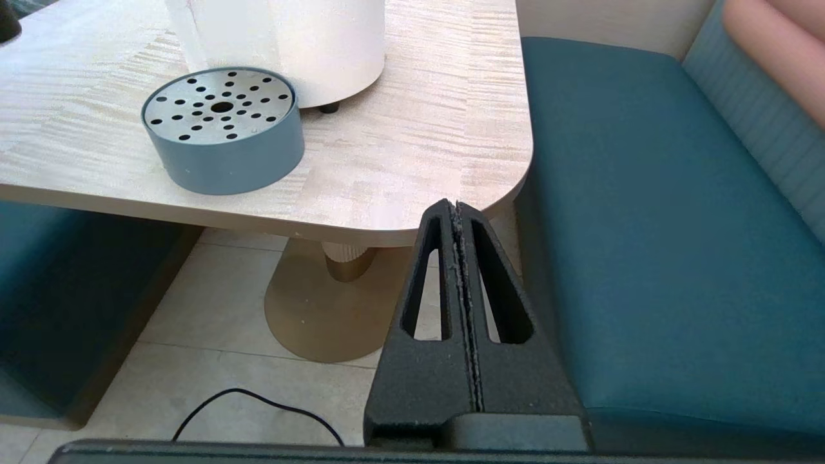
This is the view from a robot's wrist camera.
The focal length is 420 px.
What does the round grey drip tray measure across in mm?
111
How far is the round grey drip tray from where the picture was taken in mm?
333
